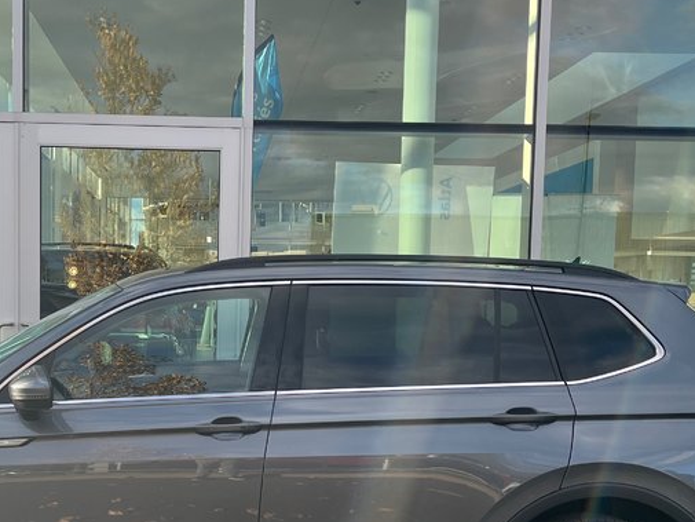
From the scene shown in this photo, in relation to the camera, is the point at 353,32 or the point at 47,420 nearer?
the point at 47,420

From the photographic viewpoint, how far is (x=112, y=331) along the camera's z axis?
4216mm

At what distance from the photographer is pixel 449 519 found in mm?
4208

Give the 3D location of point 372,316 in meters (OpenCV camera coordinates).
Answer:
(0.10, 0.23, 4.43)

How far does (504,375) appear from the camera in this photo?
4.39m

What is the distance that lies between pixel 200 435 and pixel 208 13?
17.5ft

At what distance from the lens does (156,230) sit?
8316mm

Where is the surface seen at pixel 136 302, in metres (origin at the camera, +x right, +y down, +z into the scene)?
(-0.86, 0.17, 4.27)

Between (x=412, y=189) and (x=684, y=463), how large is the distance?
470cm

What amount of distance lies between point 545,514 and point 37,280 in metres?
5.02

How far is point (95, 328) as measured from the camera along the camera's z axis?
419 centimetres

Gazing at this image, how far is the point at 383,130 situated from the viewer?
8.70 meters

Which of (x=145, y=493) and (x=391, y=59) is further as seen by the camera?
(x=391, y=59)

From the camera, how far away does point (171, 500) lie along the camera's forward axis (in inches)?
159

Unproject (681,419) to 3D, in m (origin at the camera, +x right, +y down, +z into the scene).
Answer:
(1.33, 0.64, 4.37)

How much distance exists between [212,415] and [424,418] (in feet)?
2.78

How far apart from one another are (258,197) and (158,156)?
2.79ft

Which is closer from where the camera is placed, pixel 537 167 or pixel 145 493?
pixel 145 493

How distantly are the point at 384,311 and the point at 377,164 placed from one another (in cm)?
439

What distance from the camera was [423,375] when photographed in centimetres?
435

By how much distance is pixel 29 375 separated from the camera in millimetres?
4006
